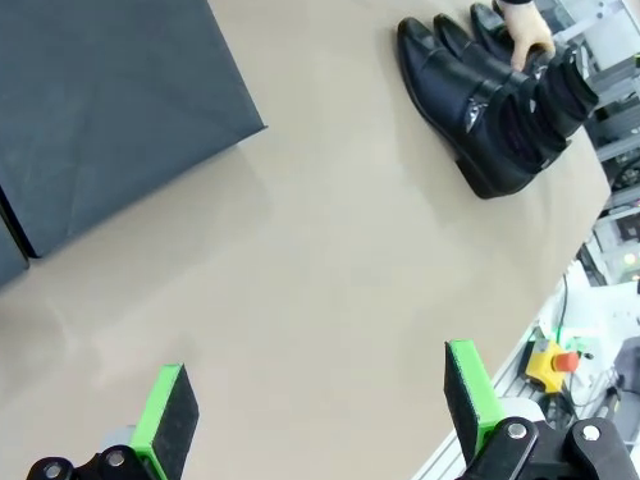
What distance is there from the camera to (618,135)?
223.2cm

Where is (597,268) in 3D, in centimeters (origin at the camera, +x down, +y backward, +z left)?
(17.7, -248.4, -168.8)

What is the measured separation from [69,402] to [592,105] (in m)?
0.68

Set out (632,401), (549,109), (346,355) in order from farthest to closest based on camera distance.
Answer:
(632,401) > (549,109) > (346,355)

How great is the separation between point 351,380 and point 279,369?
80 mm

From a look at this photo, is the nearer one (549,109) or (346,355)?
(346,355)

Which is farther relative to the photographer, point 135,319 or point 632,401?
point 632,401

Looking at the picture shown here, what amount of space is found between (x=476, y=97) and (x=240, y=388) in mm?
436

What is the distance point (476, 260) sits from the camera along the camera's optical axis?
22.83 inches

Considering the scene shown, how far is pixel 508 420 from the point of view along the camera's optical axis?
0.09 meters

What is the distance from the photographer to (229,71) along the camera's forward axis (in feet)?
1.20

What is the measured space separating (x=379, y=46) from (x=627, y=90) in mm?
2295

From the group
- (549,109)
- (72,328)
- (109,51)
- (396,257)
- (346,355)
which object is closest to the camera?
(109,51)

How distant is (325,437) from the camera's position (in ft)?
1.38

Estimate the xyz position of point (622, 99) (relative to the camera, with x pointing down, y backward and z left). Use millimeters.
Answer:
(-786, -2152, -1714)

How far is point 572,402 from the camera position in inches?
32.61

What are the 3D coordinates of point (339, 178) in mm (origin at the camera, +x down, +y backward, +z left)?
(-65, -492, -21)

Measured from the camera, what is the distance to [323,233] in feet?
1.53

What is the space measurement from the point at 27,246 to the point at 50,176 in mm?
51

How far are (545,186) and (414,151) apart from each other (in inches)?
12.04

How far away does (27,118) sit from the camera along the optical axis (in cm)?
26.6

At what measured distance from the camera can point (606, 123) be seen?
2.31 metres

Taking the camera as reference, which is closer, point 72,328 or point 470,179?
point 72,328
